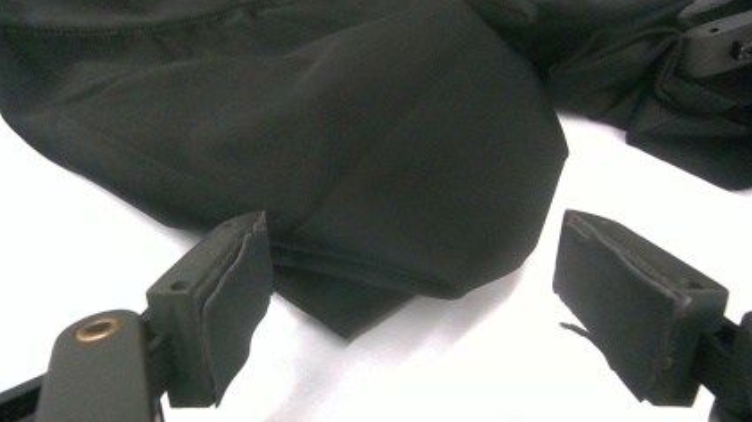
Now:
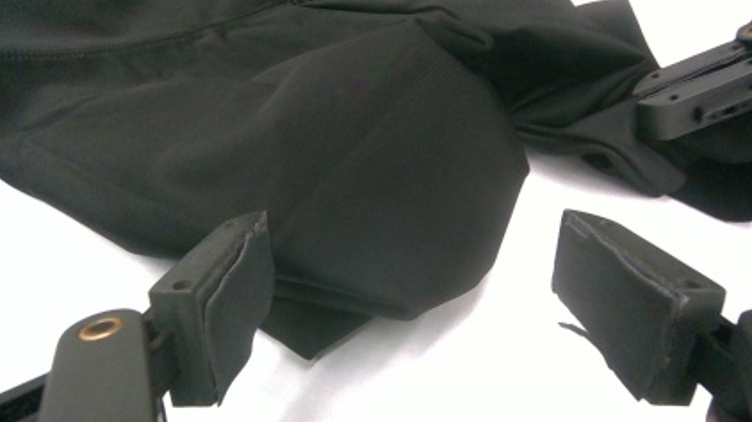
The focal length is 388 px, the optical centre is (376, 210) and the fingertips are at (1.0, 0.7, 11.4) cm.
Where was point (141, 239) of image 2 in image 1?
[176, 212]
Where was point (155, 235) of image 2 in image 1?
[191, 208]
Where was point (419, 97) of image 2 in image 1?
[463, 71]
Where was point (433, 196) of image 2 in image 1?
[477, 173]
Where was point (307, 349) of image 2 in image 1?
[344, 327]
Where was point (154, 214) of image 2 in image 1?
[190, 187]
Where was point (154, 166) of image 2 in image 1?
[189, 140]
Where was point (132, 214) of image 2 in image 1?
[168, 186]
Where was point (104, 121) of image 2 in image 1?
[137, 96]
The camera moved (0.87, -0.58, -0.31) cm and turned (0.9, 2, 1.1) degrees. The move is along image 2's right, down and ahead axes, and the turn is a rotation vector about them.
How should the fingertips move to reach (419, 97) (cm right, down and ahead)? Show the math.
Match in image 1: (463, 71)
Lens distortion: small
Without the rotation = (463, 71) rotated by (-0.9, -2, -1.1) degrees = (446, 77)
Parallax in x = 446 - 419 = 27 px
Pixels from centre = 446 - 376 = 70 px
Depth = (focal length * move right - pixels from centre * move ahead) / parallax = (388 * 0.87 - 70 * (-0.31)) / 27 = (337.56 - (-21.7)) / 27 = 359.26 / 27 = 13.3 cm
Right of the camera = (x - centre x) * depth / focal length = (419 - 376) * 13.3 / 388 = 1.5 cm
Down from the camera = (y - centre y) * depth / focal length = (97 - 210) * 13.3 / 388 = -3.9 cm
From the fingertips = (right, down, depth) - fingertips = (1.5, -3.9, 13.3) - (1.0, 0.7, 11.4) = (0.5, -4.6, 1.9) cm
Between the fingers? no
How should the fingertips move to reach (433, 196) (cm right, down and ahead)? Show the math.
Match in image 1: (477, 173)
Lens distortion: small
Without the rotation = (477, 173) rotated by (-0.9, -2, -1.1) degrees = (462, 178)
Parallax in x = 462 - 433 = 29 px
Pixels from centre = 462 - 376 = 86 px
Depth = (focal length * move right - pixels from centre * move ahead) / parallax = (388 * 0.87 - 86 * (-0.31)) / 29 = (337.56 - (-26.66)) / 29 = 364.22 / 29 = 12.6 cm
Right of the camera = (x - centre x) * depth / focal length = (433 - 376) * 12.6 / 388 = 1.9 cm
Down from the camera = (y - centre y) * depth / focal length = (196 - 210) * 12.6 / 388 = -0.5 cm
From the fingertips = (right, down, depth) - fingertips = (1.9, -0.5, 12.6) - (1.0, 0.7, 11.4) = (0.9, -1.2, 1.2) cm
Between the fingers? no
